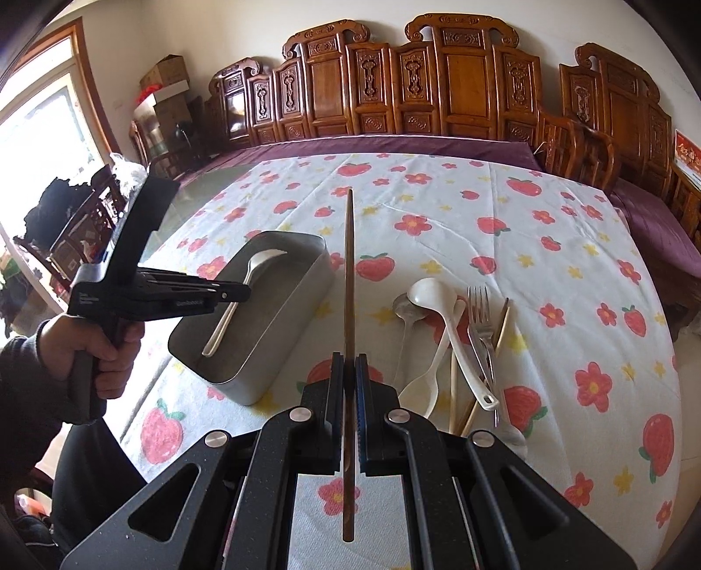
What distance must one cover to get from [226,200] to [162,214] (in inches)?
21.23

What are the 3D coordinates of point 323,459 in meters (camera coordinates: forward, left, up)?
(0.065, 0.007, -0.045)

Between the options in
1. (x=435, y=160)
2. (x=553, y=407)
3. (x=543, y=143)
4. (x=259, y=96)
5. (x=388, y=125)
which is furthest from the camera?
(x=259, y=96)

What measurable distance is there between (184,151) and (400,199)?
1.773 meters

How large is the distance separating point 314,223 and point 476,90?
3.464 feet

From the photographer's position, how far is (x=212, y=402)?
0.830 feet

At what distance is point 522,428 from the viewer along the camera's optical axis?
181 millimetres

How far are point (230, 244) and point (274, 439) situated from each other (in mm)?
459

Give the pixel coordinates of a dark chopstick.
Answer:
[349, 262]

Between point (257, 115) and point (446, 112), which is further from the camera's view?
point (257, 115)

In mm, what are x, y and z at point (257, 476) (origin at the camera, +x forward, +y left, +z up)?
(52, 22, -44)

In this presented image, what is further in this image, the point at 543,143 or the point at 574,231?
the point at 543,143

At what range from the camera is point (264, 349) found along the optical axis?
23.7 cm

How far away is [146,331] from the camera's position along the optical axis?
349 millimetres

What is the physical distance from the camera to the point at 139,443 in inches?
8.70

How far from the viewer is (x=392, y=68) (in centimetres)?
91.5

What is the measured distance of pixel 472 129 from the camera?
94.4 cm

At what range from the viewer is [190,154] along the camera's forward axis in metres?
1.460
